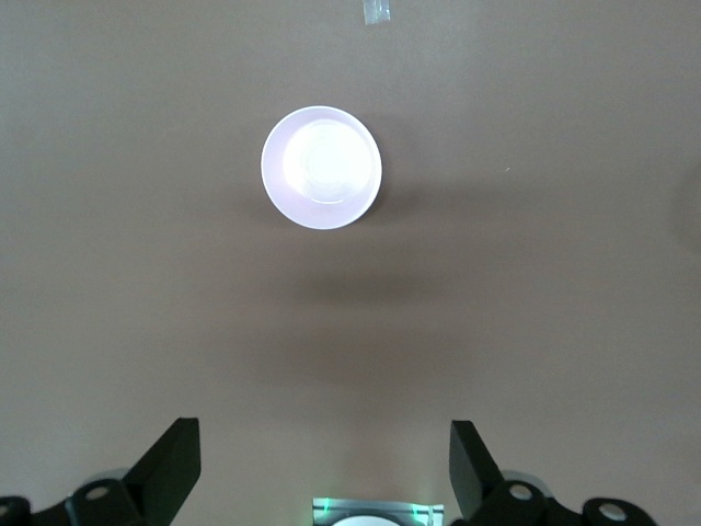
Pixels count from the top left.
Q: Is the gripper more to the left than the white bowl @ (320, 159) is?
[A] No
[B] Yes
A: [A] No
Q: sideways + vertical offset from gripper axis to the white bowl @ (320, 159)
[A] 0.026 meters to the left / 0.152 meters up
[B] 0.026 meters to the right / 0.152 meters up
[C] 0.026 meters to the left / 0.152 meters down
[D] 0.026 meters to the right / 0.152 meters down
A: [A] 0.026 meters to the left / 0.152 meters up
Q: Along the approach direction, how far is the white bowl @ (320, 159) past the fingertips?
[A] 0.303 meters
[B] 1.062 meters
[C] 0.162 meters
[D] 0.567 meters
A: [A] 0.303 meters
